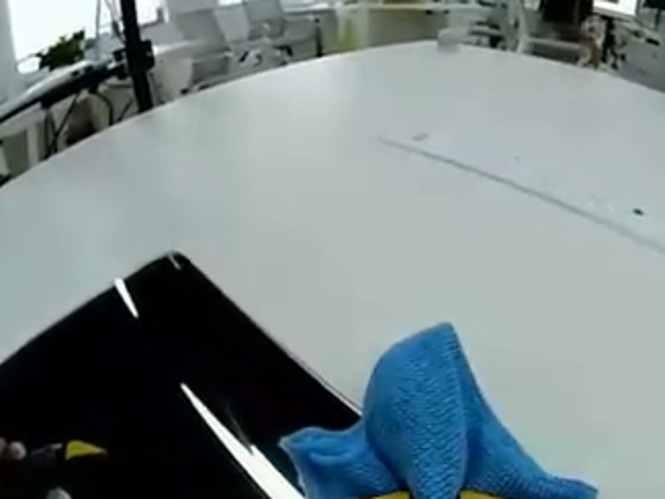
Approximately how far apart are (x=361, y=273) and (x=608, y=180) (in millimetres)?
229

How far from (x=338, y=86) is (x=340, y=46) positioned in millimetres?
3597

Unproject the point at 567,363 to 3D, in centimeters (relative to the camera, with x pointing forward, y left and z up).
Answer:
(15.9, -10.0, -4.8)

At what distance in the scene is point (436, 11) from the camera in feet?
10.85

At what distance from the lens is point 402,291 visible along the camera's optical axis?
8.32 inches

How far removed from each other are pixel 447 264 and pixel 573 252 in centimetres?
7.8

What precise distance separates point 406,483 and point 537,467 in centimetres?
3.8

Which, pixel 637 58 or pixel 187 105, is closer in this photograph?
pixel 187 105

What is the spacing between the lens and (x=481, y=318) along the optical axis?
0.19 meters

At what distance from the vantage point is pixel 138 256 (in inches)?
10.74

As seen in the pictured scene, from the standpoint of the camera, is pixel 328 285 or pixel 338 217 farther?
pixel 338 217

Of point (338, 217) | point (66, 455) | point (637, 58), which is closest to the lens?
point (66, 455)

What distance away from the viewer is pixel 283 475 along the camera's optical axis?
5.27 inches

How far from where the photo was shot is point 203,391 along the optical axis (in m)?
0.17

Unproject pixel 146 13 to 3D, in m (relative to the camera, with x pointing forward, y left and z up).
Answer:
(3.683, 2.014, 2.450)

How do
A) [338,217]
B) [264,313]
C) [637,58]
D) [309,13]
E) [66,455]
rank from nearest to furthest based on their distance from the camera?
[66,455] → [264,313] → [338,217] → [637,58] → [309,13]

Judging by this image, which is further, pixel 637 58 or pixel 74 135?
pixel 74 135

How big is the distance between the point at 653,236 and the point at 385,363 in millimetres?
224

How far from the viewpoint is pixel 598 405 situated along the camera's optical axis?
13.9 centimetres

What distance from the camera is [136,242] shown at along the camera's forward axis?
0.29 m

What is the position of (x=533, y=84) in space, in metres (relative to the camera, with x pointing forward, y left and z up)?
(0.563, -0.287, 0.257)

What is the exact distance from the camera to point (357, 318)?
200mm

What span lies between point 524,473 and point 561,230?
187 mm
